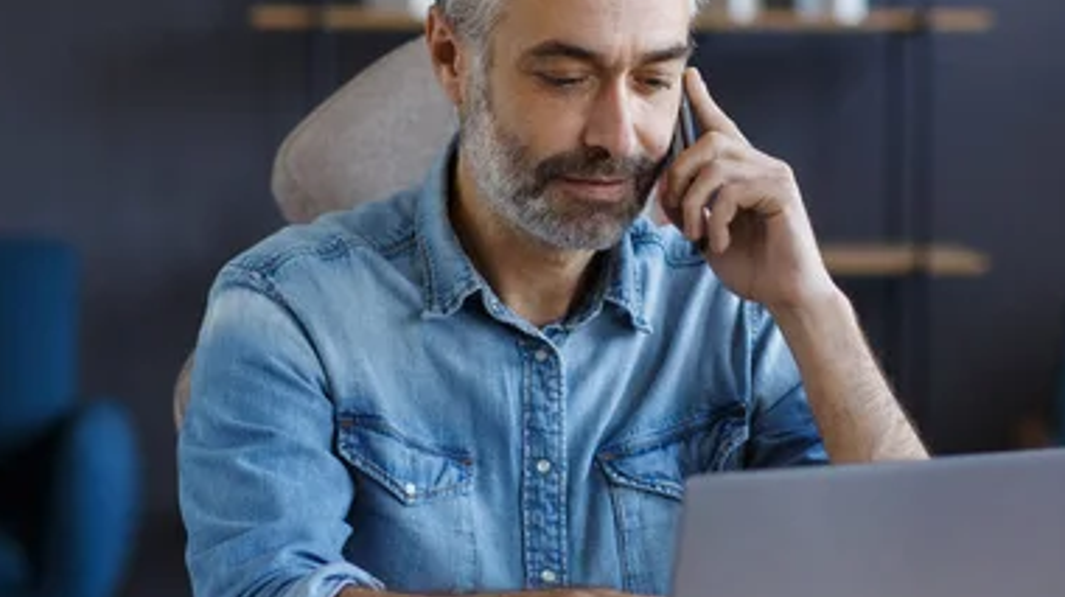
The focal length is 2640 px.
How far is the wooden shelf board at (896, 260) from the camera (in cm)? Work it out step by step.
Endpoints: (823, 260), (991, 260)
True span ≈ 28.7 cm
Span in pixels = 991 - 823 = 168 px
Depth = focal length * true span / span in pixels = 2640 * 28.7 / 168 = 451.0 cm
